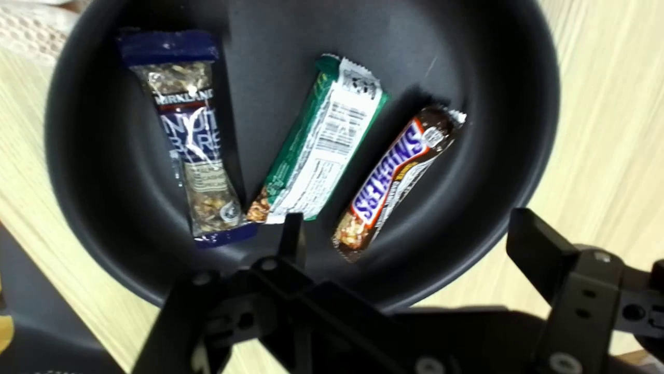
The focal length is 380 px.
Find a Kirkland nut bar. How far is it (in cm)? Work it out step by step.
Location: (346, 99)
Endpoints: (289, 135), (348, 162)
Apparent size = √((348 - 289)² + (162 - 135)²) = 65 px
Physical size ≈ 4.1 cm
Depth = focal length · physical size / apparent size = 380 · 4.1 / 65 = 24.0 cm
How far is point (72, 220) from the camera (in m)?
0.202
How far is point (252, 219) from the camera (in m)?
0.273
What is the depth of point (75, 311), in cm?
33.5
